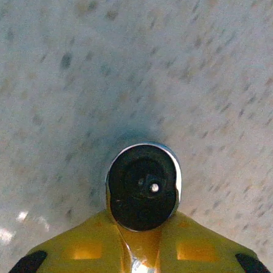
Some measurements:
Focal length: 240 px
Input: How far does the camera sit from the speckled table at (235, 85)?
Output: 8.9 cm
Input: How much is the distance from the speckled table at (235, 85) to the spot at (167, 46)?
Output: 3.0 cm
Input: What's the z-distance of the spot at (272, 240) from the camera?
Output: 10.7 cm
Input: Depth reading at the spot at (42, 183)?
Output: 8.8 cm
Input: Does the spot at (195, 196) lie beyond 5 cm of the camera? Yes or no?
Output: Yes
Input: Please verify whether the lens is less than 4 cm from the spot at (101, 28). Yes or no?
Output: No
